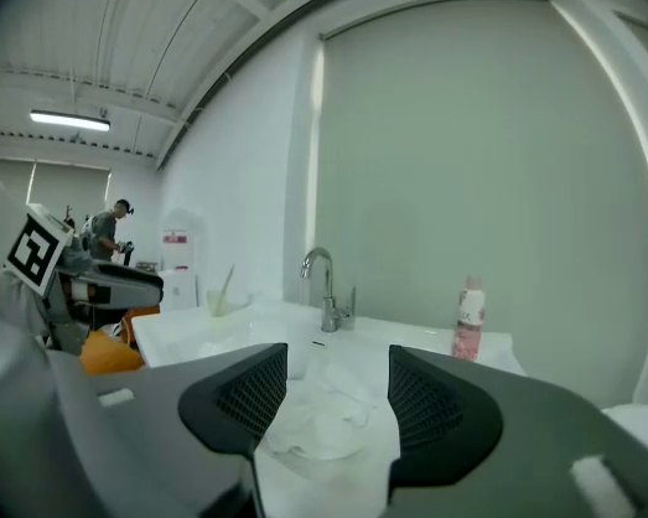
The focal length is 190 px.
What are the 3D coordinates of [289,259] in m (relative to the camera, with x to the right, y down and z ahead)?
(-0.144, 0.003, 0.768)

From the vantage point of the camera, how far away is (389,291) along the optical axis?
2.146 ft

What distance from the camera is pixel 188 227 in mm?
1332

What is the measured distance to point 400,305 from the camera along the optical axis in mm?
631

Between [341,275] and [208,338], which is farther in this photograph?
[341,275]

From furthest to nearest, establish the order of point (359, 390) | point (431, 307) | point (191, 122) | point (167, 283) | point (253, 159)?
point (191, 122) → point (167, 283) → point (253, 159) → point (431, 307) → point (359, 390)

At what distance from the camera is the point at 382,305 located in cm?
67.0

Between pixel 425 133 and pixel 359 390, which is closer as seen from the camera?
pixel 359 390

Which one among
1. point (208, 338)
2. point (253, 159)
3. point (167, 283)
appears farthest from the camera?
point (167, 283)

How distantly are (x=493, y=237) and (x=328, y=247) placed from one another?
0.614m

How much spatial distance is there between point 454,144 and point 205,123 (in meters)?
2.221

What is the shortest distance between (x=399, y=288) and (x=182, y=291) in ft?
4.912

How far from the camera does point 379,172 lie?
2.178ft

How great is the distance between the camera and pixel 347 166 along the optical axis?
2.438 feet

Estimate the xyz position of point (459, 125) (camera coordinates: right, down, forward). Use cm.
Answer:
(47.6, -47.5, 48.2)

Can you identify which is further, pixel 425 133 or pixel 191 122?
pixel 191 122

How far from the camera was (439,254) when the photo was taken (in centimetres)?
55.5

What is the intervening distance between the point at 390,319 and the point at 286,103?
1089 mm

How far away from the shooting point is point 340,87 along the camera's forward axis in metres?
0.753

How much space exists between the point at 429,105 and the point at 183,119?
2.790 metres

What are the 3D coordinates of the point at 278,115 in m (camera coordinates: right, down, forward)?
(-0.239, -0.715, 0.790)

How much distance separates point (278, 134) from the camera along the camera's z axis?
78.2 cm

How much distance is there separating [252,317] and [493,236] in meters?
0.891
